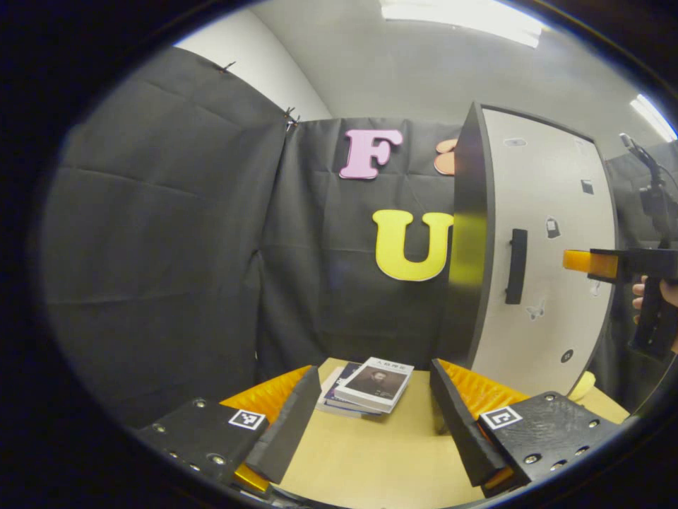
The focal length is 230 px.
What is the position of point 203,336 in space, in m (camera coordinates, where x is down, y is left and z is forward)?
(0.346, 0.543, 0.709)

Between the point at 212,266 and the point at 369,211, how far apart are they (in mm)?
723

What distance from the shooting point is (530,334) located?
0.994 ft

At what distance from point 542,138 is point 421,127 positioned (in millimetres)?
840

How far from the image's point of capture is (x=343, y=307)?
97.7 cm

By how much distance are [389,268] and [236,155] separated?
0.909 m

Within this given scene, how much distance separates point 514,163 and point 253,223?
1.009 metres

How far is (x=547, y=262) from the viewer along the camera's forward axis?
0.299 metres

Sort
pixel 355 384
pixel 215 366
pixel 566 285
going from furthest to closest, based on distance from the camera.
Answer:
pixel 215 366 > pixel 355 384 > pixel 566 285

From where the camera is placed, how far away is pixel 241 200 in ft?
3.034

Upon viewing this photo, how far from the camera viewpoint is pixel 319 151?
1.080 m

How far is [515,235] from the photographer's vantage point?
303 millimetres

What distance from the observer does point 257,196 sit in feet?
3.299

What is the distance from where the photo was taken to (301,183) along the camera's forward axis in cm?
106.4

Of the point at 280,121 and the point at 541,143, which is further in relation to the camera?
the point at 280,121

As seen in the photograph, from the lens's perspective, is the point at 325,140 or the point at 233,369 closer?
the point at 233,369

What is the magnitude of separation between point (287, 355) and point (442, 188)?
45.90 inches

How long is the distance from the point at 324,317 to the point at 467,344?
2.305 feet

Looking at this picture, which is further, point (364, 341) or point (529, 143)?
point (364, 341)

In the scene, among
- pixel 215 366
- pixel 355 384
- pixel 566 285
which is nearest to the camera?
pixel 566 285

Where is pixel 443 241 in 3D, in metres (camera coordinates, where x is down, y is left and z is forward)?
(-0.065, -0.440, 0.878)

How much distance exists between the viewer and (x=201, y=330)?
27.99 inches

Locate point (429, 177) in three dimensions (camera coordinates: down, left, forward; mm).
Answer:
(-418, -417, 950)
